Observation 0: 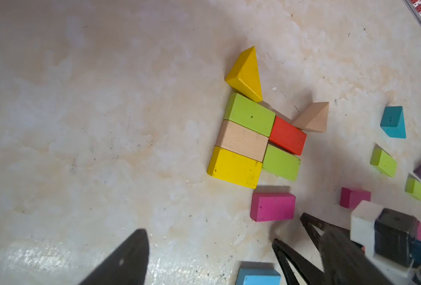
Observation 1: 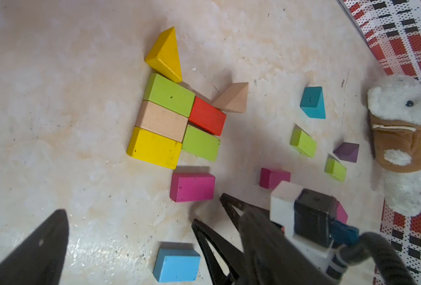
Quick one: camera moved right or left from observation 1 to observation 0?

Left.

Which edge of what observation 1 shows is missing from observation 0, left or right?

Right.

